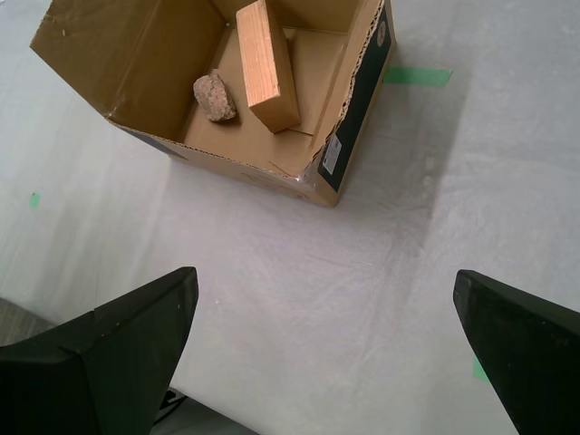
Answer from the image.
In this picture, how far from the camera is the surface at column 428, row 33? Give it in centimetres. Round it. 38 cm
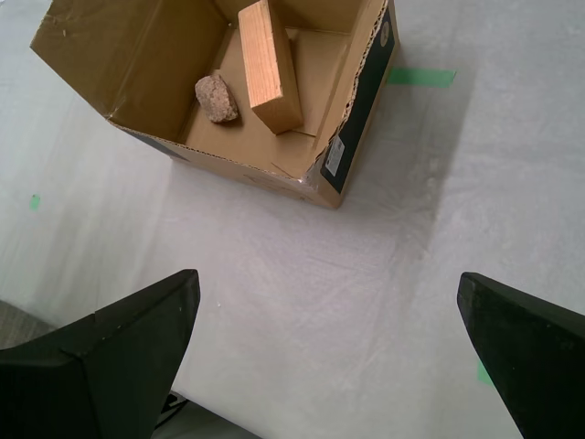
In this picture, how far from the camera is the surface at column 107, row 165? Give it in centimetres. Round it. 49 cm
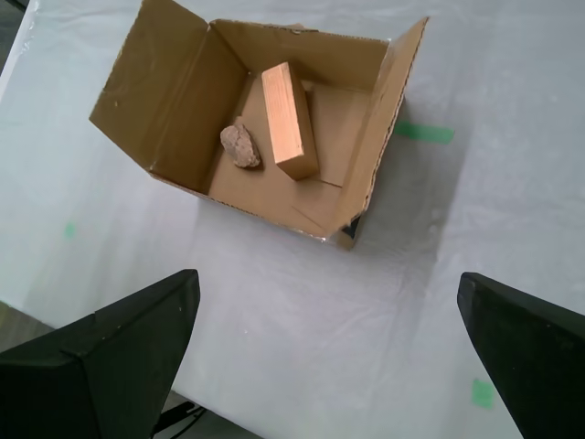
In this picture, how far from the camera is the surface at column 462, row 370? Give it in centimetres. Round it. 36 cm
